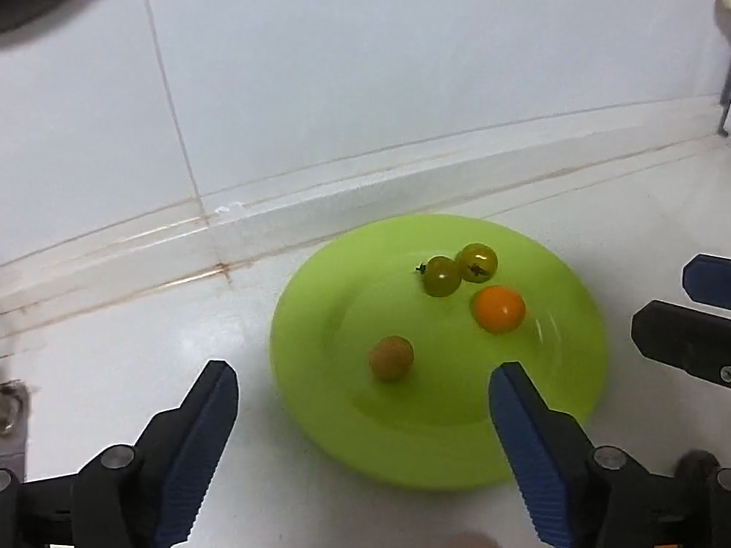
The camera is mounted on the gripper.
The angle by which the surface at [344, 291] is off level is 23 degrees.
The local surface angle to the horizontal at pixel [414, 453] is 16 degrees.
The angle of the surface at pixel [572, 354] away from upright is 73 degrees.
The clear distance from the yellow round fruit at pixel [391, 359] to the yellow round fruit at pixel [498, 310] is 2.1 inches.
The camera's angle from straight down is 45 degrees.
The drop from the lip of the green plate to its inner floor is 0.6 inches.
